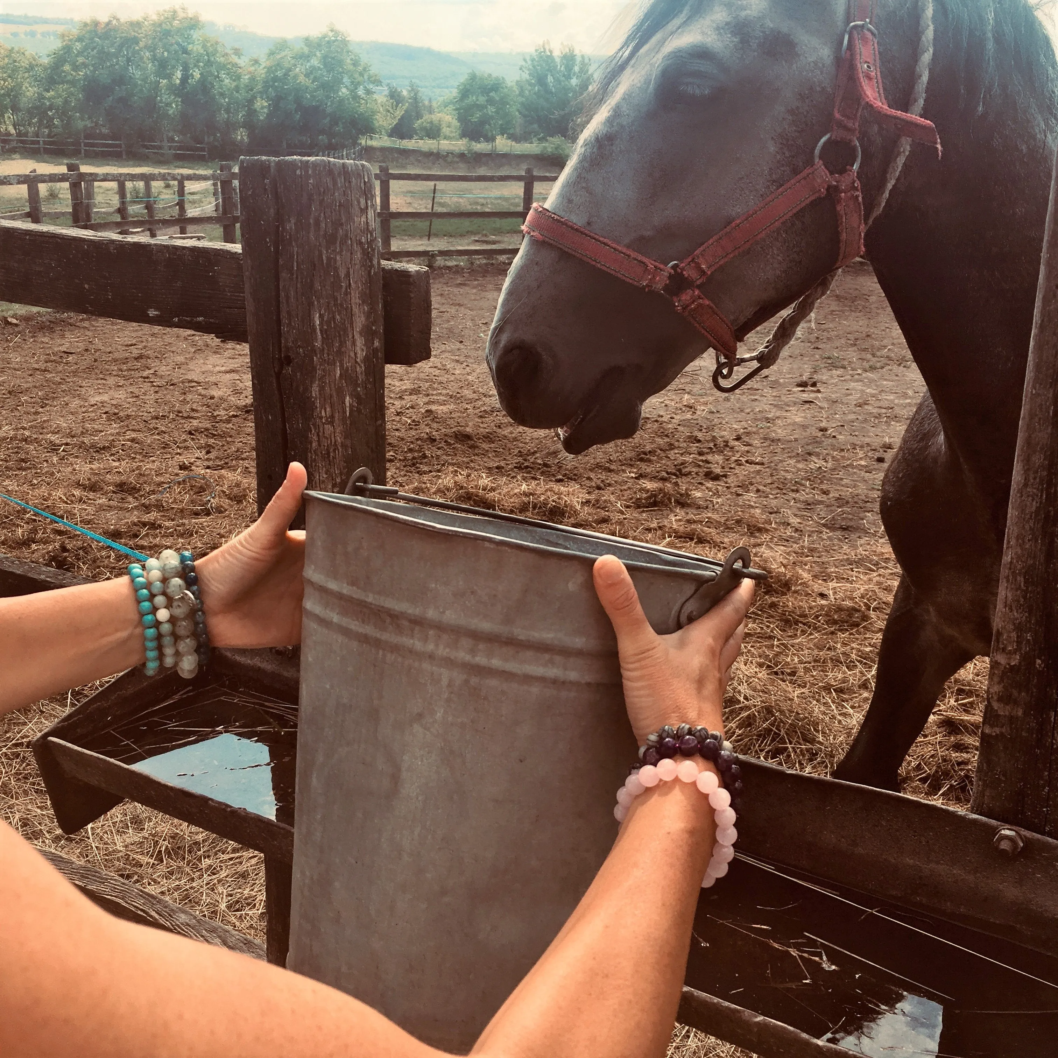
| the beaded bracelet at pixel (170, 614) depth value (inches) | 36.0 |
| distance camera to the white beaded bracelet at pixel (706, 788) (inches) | 28.7 |
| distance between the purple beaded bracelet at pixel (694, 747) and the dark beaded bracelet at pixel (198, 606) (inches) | 14.0 |
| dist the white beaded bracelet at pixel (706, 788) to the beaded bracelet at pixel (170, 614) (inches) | 14.7 |
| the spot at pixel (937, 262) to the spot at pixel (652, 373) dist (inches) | 9.7 |
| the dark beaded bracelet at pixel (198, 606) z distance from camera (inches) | 36.5 |
